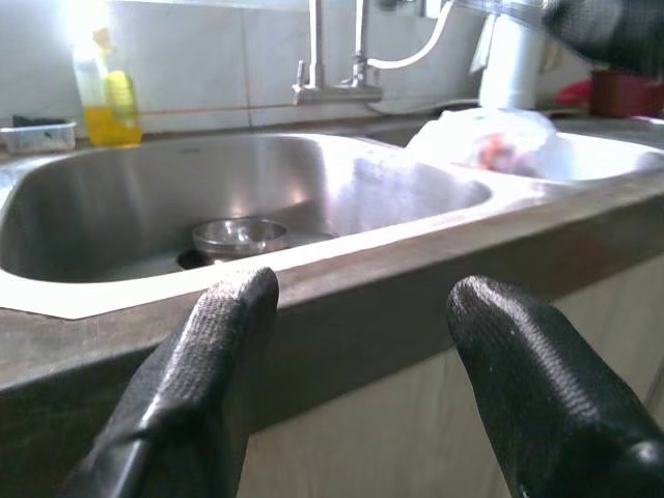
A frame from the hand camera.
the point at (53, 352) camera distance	17.2 cm
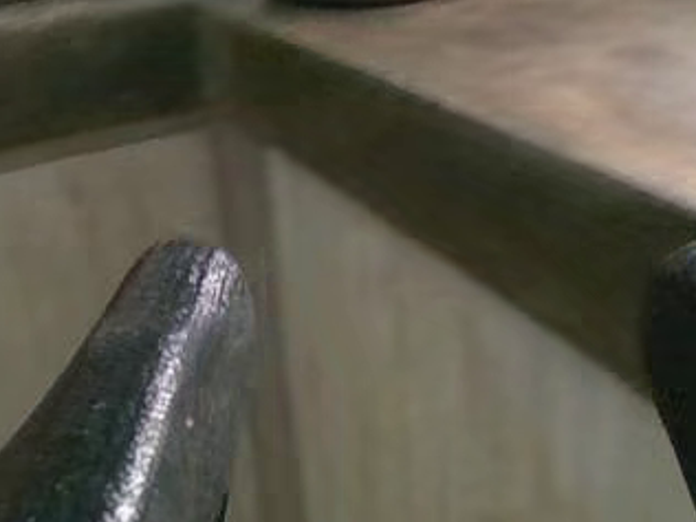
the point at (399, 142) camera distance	41.5 cm
